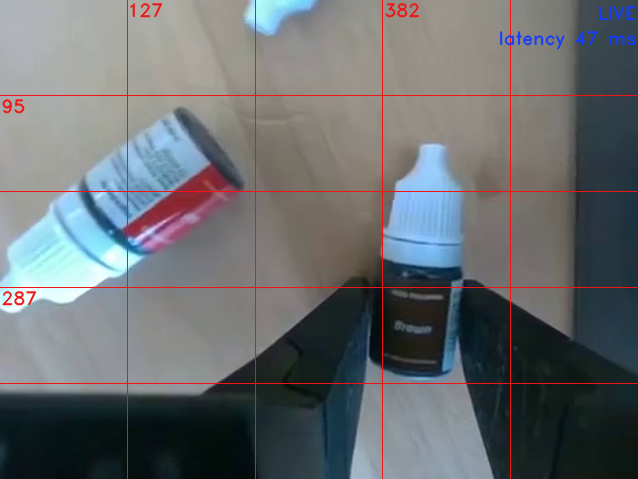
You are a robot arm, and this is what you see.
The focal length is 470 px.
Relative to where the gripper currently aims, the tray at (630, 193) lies 2.2 inches to the right and 0.9 inches up.
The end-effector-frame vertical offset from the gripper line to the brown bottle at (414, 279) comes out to 0.5 inches up.
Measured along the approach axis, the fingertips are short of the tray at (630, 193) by 0.6 inches.
